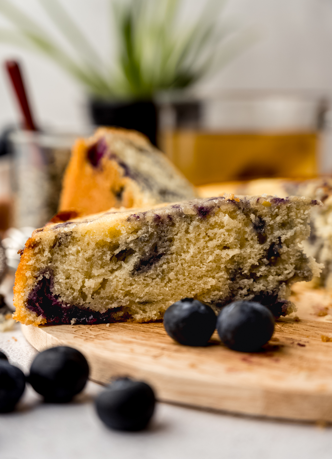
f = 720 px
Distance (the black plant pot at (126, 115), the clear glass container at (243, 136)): 3 inches.
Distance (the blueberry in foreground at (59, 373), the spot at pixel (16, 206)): 7 inches.
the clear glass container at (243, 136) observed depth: 15 inches.
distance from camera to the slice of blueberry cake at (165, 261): 10 inches.
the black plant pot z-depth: 17 inches.
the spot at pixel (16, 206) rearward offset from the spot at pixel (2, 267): 3 inches.
